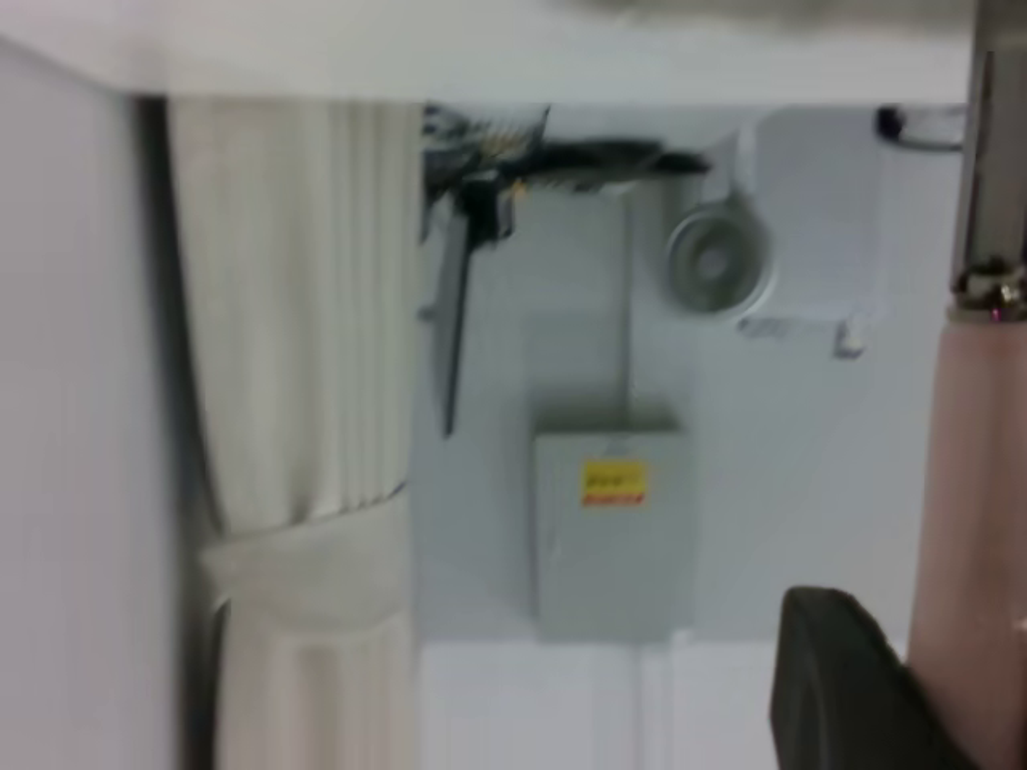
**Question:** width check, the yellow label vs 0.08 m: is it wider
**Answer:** Yes.

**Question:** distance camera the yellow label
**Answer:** 3.04 m.

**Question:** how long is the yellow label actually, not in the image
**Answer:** 0.20 m.

